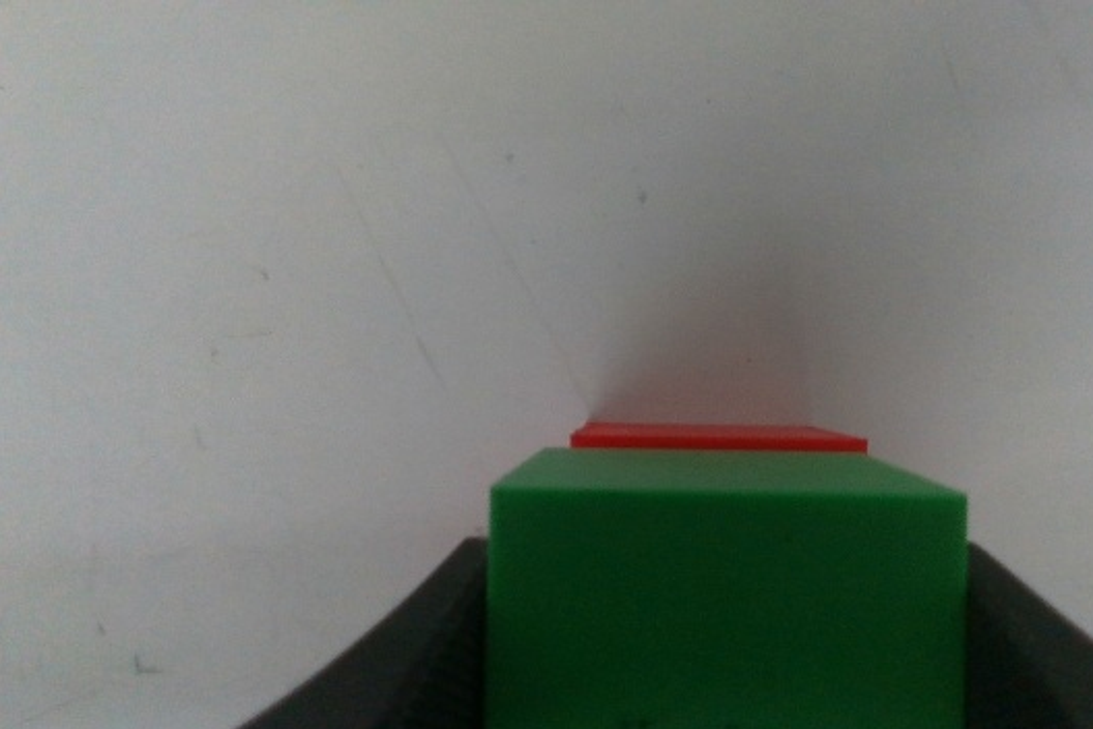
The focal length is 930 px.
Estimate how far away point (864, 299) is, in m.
0.199
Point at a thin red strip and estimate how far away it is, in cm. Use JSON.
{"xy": [719, 435], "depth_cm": 18.8}
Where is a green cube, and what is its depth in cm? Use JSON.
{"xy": [725, 601], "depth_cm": 10.0}
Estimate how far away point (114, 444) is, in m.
0.195
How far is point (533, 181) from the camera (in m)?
0.196
